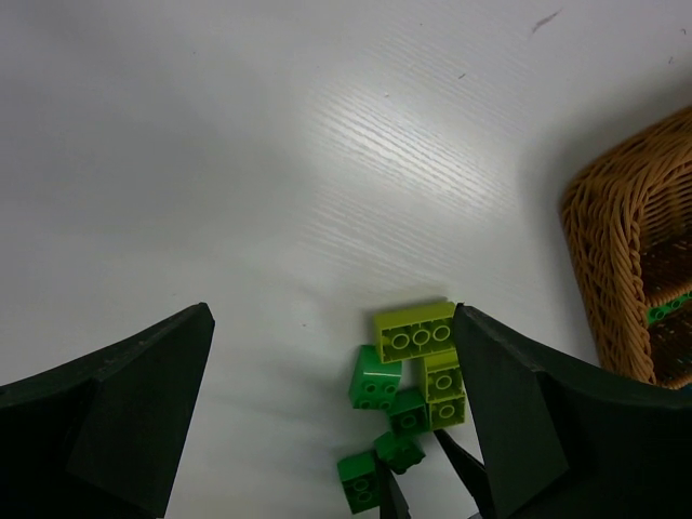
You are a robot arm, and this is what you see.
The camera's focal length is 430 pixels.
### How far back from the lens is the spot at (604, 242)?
Measured from the camera, the spot at (604, 242) is 11.2 inches away.

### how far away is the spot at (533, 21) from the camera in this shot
The range from the camera to the spot at (533, 21) is 10.2 inches.

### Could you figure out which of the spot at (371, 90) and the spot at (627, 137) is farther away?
Of the pair the spot at (371, 90) and the spot at (627, 137), the one farther out is the spot at (627, 137).

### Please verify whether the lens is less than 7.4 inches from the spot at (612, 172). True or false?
False.

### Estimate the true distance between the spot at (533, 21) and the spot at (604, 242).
Between the spot at (533, 21) and the spot at (604, 242), the distance is 5.9 inches.

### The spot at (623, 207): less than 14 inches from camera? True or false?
True.

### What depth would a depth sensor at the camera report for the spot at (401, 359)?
The depth of the spot at (401, 359) is 12.4 inches.

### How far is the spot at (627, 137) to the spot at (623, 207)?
The distance separating the spot at (627, 137) and the spot at (623, 207) is roughly 3.3 inches.

